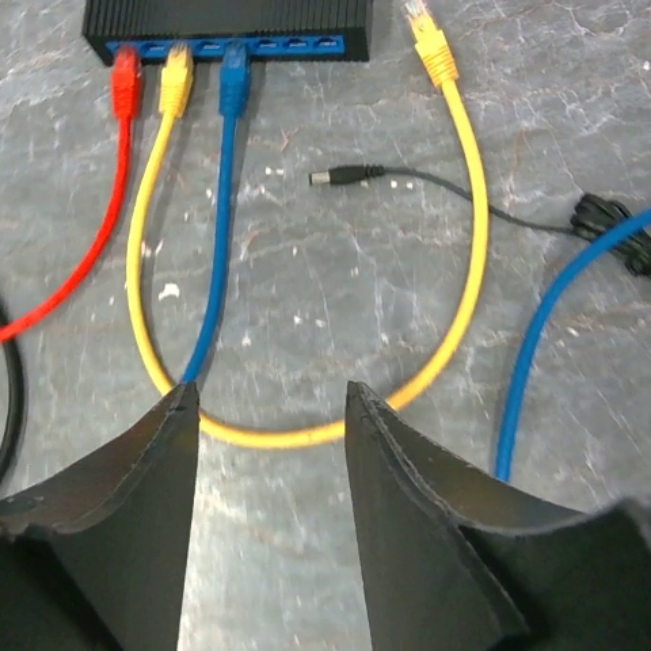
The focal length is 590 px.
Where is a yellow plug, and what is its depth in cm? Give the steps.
Pixel: (178, 67)
Edge pixels: (174, 117), (179, 44)
Span in the image = √((179 - 174)² + (117 - 44)²) = 73 px
Real span ≈ 3.7 cm
Depth = focal length × real span / span in the image = 590 × 3.7 / 73 = 29.9 cm
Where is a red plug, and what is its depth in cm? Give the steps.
Pixel: (126, 61)
Edge pixels: (126, 46), (126, 120)
Span in the image = 120 - 46 = 74 px
Real span ≈ 3.7 cm
Depth = focal length × real span / span in the image = 590 × 3.7 / 74 = 29.5 cm
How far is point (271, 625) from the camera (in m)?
0.257
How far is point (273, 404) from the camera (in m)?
0.271
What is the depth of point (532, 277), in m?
0.257
